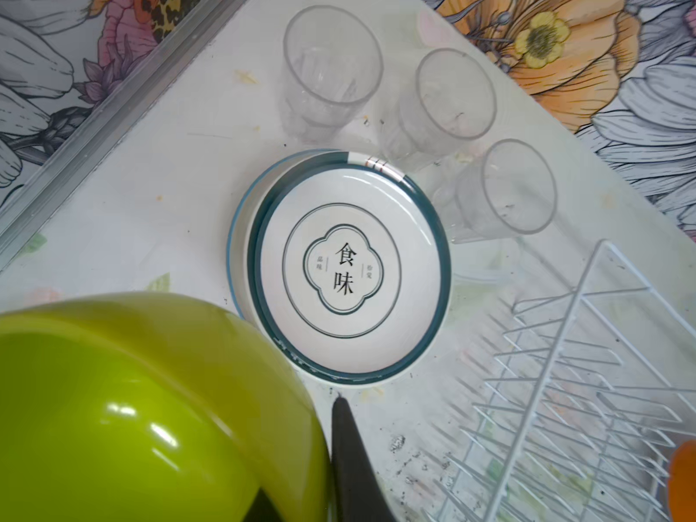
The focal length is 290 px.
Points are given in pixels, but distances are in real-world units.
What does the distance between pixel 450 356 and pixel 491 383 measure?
59mm

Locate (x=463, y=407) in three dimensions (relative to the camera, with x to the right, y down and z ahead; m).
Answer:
(0.120, 0.145, 0.330)

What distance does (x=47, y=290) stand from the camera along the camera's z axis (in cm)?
21.3

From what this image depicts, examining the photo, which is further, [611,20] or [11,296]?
[611,20]

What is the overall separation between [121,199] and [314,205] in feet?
0.559

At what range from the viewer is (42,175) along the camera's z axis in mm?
255

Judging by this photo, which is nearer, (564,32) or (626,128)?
(564,32)

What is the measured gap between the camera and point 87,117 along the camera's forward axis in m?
0.271

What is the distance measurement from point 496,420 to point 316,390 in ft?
0.680

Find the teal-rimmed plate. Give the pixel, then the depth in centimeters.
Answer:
(348, 271), 27.4 centimeters

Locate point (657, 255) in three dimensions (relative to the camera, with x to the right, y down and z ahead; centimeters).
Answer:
(44.7, -0.8, 47.6)

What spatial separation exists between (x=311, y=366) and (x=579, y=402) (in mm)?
347

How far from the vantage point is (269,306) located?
0.235m

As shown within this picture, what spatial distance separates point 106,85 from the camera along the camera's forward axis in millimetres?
272

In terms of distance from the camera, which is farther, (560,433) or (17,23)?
(560,433)

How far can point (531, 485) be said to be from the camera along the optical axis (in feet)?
1.134

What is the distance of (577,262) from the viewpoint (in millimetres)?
420

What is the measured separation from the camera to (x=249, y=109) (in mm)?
289
